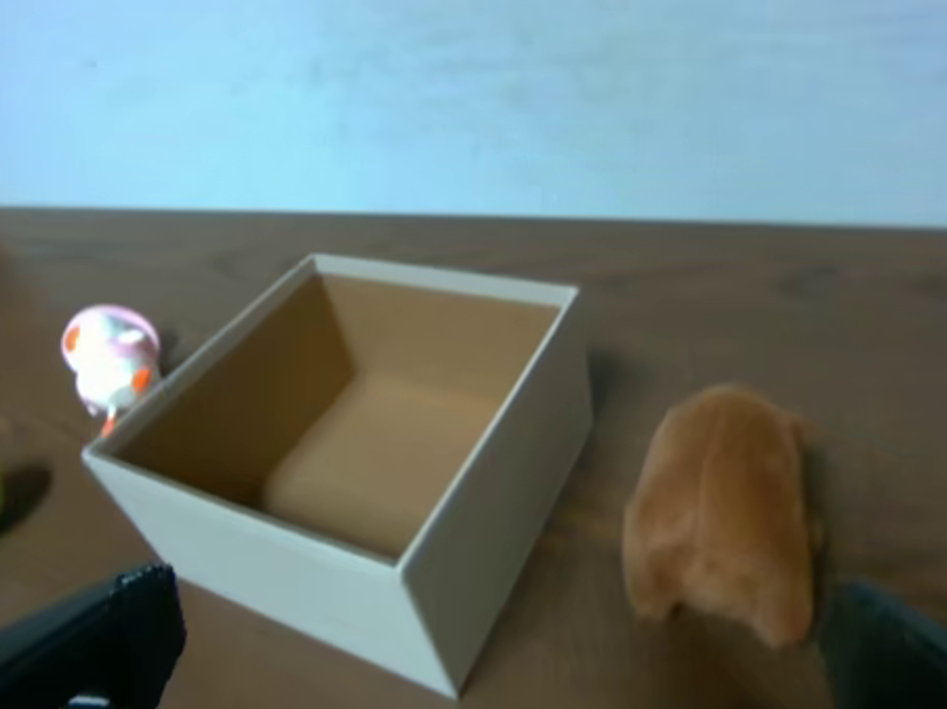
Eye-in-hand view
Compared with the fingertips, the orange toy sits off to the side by 3 in right.
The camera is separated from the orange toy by 11 in.
